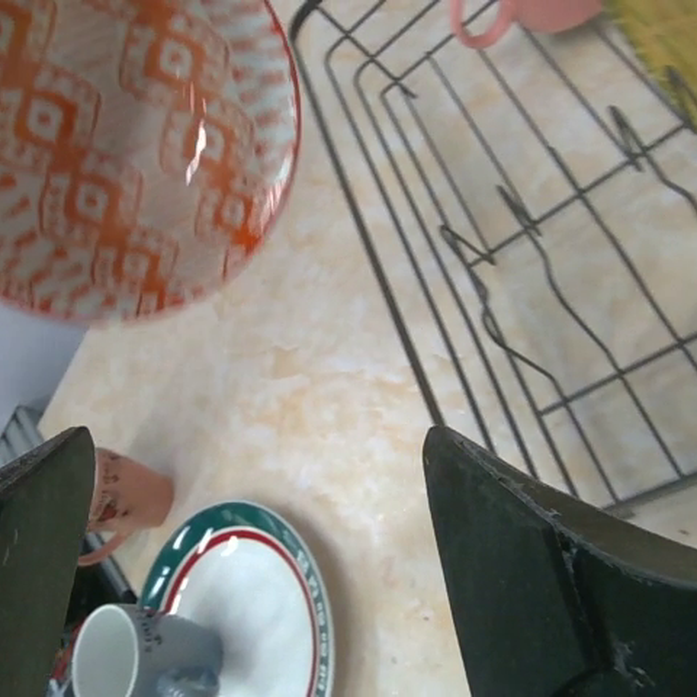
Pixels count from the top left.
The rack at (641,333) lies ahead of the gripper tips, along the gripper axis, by 14.5 cm.
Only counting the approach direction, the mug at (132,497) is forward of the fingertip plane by 16.2 cm.
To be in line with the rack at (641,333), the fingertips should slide 20.2 cm to the right.
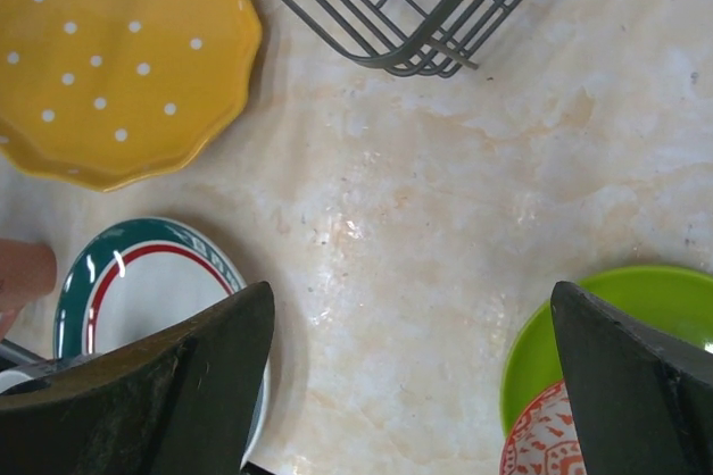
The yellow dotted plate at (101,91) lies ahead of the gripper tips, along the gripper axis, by 20.7 cm.
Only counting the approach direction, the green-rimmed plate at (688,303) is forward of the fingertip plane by 4.5 cm.
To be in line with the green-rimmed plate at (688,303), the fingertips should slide 13.4 cm to the right.
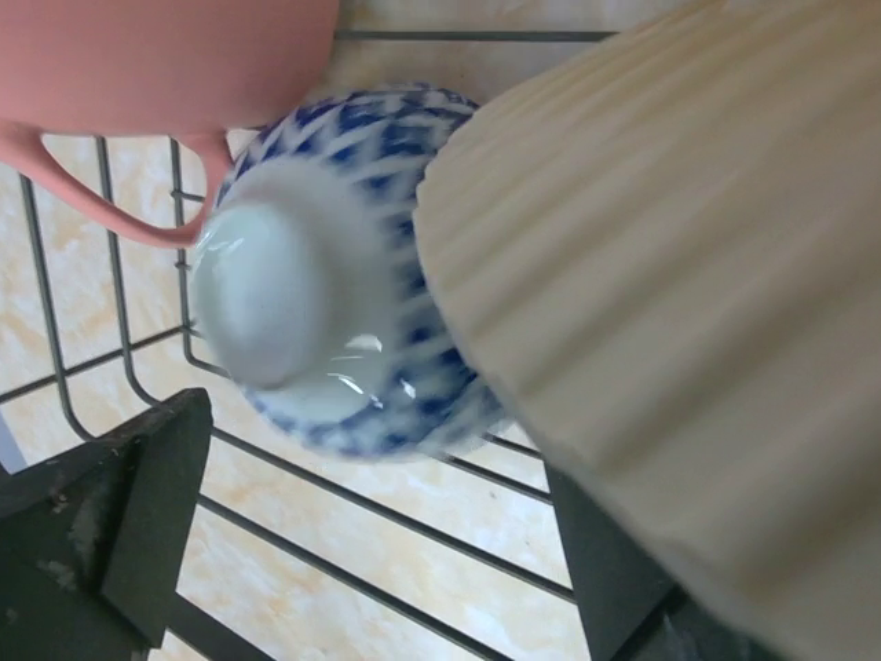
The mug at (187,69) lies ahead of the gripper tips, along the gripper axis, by 7.0 cm.
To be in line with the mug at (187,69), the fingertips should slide 4.8 cm to the left.
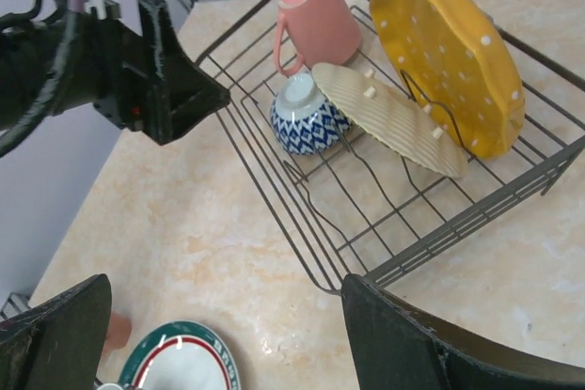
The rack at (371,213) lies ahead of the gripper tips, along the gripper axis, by 23.0 cm.
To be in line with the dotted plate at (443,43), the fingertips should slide 16.9 cm to the right.
